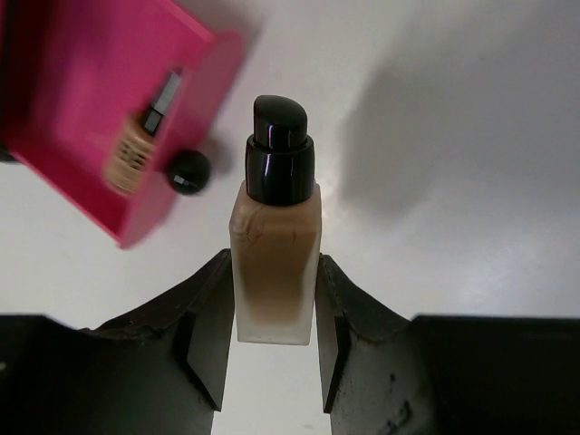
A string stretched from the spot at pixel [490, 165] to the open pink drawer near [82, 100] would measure 0.28 m.
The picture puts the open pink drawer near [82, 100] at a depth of 0.27 m.
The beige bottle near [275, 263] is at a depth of 0.13 m.
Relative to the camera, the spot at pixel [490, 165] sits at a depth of 0.18 m.
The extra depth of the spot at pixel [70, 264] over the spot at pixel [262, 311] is 0.24 m.
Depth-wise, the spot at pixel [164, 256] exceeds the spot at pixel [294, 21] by 0.12 m.
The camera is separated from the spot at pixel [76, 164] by 0.29 m.
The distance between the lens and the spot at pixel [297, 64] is 0.20 m.
